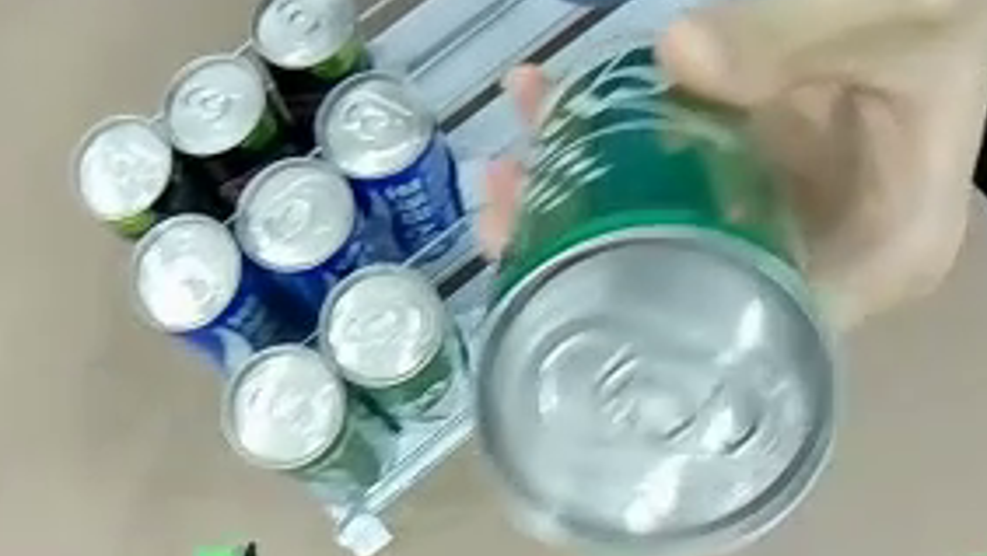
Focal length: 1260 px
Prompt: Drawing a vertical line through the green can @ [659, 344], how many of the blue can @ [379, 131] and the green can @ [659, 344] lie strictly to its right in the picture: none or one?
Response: none

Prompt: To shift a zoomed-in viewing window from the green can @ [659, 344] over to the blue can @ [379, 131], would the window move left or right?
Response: left

